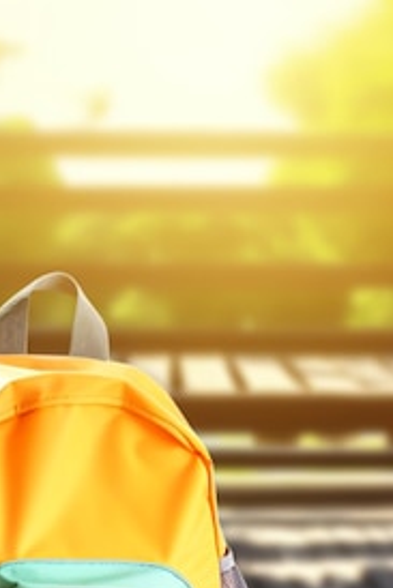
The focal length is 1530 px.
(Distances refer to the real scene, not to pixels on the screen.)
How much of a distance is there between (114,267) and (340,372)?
1085mm

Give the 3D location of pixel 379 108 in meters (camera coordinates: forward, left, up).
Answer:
(12.09, -1.44, 1.46)

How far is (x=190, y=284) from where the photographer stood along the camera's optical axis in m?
5.28

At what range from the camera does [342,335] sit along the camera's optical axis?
5290 millimetres

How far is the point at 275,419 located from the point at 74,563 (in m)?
2.54

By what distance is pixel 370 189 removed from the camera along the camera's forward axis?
5.17 meters

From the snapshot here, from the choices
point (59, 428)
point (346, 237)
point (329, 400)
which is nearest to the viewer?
point (59, 428)

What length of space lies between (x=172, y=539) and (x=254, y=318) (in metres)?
10.6

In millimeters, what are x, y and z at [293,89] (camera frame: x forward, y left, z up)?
(17258, -1085, 2299)

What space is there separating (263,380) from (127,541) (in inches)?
106

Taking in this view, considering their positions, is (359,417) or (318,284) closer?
(359,417)

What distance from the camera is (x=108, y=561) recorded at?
4.66 feet

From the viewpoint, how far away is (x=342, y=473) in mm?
7146

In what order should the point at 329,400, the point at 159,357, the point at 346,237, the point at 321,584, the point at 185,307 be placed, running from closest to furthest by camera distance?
the point at 329,400 < the point at 321,584 < the point at 159,357 < the point at 346,237 < the point at 185,307

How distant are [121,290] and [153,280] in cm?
17

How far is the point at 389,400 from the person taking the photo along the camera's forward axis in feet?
12.5

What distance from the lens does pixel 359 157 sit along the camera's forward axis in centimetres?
528

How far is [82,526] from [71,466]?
0.06 metres

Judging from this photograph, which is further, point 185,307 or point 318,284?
point 185,307

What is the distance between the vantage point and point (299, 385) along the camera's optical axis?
3.96 m

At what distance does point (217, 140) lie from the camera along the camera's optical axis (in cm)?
517

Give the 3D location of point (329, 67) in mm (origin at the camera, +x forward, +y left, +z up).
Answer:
(14003, -1212, 2060)
